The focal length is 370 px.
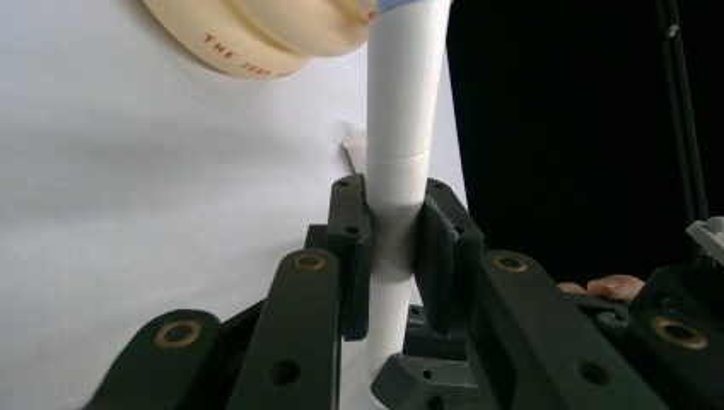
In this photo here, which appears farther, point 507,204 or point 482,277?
point 507,204

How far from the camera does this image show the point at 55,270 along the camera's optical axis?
0.10 meters

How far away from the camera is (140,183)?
123mm

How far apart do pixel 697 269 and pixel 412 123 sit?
140 millimetres

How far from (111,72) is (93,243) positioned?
5.5 cm

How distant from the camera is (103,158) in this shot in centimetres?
11.3

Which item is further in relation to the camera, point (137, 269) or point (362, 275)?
point (137, 269)

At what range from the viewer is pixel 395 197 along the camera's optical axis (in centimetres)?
9.2

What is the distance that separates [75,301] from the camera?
10.3 centimetres

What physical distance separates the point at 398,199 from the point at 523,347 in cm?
4.5

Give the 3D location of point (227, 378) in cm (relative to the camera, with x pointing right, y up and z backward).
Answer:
(-2.2, -3.0, -6.3)

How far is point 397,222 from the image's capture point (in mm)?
96

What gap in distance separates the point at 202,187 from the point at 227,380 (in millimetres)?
97

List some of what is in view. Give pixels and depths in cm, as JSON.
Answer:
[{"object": "cup", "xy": [256, 33], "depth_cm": 12.8}, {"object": "pen", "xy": [402, 120], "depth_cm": 8.2}]

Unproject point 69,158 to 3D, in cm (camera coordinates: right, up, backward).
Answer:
(-8.4, 1.3, -10.5)

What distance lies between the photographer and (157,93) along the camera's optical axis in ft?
0.43

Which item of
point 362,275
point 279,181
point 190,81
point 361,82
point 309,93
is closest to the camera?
point 362,275

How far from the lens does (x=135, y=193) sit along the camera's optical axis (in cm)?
12.1
